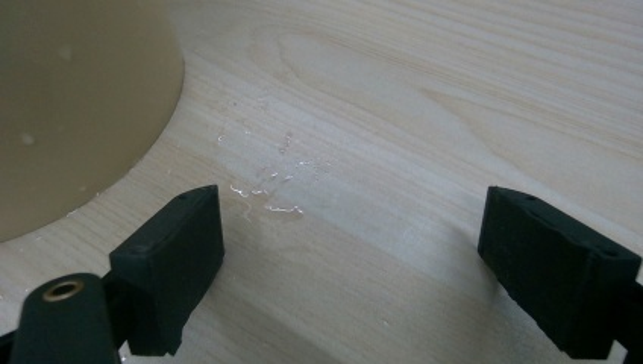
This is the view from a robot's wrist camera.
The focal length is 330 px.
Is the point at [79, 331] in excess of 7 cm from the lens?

no

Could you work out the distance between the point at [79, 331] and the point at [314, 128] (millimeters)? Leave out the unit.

95

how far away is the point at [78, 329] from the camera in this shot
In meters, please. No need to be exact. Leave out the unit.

0.05

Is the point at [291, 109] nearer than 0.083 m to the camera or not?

no

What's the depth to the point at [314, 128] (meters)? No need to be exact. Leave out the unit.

0.13

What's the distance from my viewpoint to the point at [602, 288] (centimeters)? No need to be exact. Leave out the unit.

6

